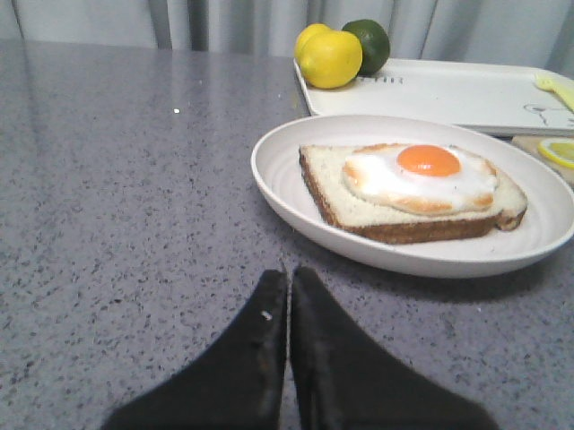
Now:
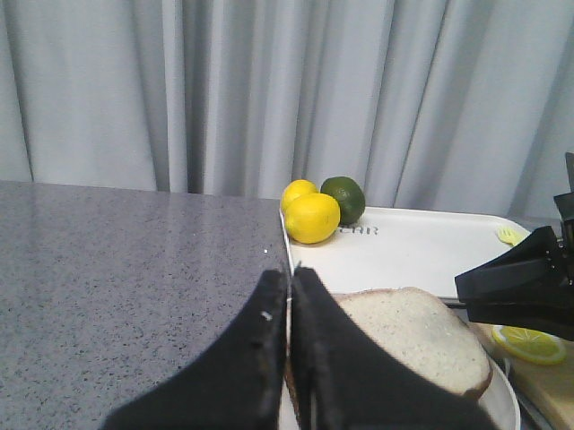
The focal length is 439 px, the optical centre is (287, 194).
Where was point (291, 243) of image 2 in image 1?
[307, 87]
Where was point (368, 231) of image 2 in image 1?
[392, 81]
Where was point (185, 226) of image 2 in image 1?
[190, 76]
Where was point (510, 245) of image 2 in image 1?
[549, 92]
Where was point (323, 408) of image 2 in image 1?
on the gripper
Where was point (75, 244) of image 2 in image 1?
[72, 88]
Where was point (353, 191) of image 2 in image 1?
[377, 33]
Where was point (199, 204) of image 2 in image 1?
[205, 62]
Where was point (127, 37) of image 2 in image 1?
out of view
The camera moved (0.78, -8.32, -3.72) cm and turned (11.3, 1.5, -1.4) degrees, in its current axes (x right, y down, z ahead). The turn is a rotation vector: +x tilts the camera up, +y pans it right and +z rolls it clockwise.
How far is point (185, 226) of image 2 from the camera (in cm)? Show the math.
In image 1: (190, 76)
Lens distortion: small
Corrected for the turn = (190, 76) rotated by (-11.3, -1.5, 1.4) degrees = (183, 162)
Shift in y = 162 - 226 = -64 px
Pixels from centre = 162 - 194 = -32 px
Depth = (focal length * move down - pixels from centre * move ahead) / shift = (439 * (-8.32) - (-32) * (-3.72)) / (-64) = (-3652.48 - 119.04) / (-64) = -3771.52 / (-64) = 58.9 cm
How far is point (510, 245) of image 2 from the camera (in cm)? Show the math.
In image 1: (549, 92)
Lens distortion: small
Corrected for the turn = (549, 92) rotated by (-11.3, -1.5, 1.4) degrees = (529, 187)
Shift in y = 187 - 245 = -58 px
Pixels from centre = 187 - 194 = -7 px
Depth = (focal length * move down - pixels from centre * move ahead) / shift = (439 * (-8.32) - (-7) * (-3.72)) / (-58) = (-3652.48 - 26.04) / (-58) = -3678.52 / (-58) = 63.4 cm
